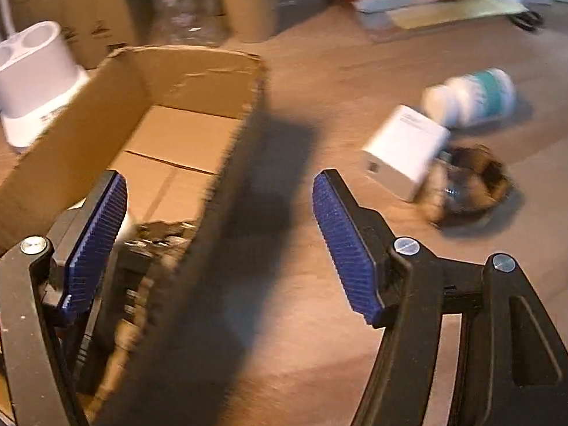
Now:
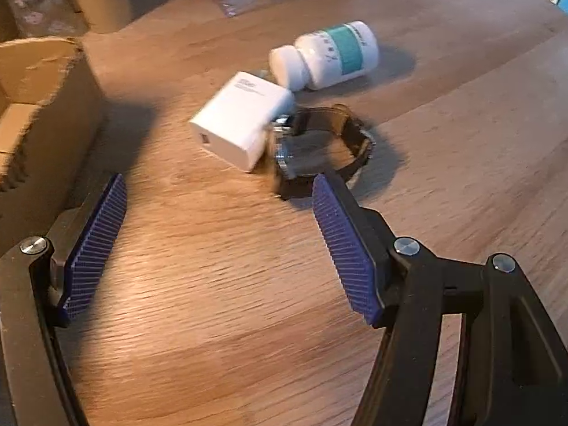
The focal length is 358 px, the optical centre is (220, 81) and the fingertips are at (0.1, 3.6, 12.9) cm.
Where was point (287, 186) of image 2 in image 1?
[448, 218]
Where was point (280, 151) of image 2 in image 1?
[449, 187]
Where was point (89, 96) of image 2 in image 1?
[263, 114]
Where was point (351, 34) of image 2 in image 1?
[494, 81]
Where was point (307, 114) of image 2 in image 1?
[459, 152]
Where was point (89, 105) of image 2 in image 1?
[262, 123]
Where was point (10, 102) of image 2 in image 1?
[153, 104]
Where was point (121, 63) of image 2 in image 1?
[272, 77]
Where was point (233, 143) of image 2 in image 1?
[405, 174]
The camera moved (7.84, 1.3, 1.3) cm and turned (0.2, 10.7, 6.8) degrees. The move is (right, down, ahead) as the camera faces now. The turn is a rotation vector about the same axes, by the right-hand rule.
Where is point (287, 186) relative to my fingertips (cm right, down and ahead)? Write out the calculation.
Same point in image 1: (448, 218)
Lens distortion: too large to triangulate
Estimated depth ≈ 18.8 cm
Right of the camera ≈ 3.7 cm
Down from the camera ≈ 5.8 cm
From the fingertips = (right, down, depth) − fingertips = (3.7, 5.8, 18.8) − (0.1, 3.6, 12.9) = (3.6, 2.2, 5.9) cm
Is that point where the fingertips would close? no
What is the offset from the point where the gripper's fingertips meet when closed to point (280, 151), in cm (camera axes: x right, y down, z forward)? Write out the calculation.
Same point in image 1: (449, 187)
Lens distortion: too large to triangulate
Estimated depth ≈ 18.9 cm
Right of the camera ≈ 3.3 cm
Down from the camera ≈ 3.8 cm
From the fingertips = (right, down, depth) − fingertips = (3.3, 3.8, 18.9) − (0.1, 3.6, 12.9) = (3.2, 0.2, 6.0) cm
Is that point where the fingertips would close? no
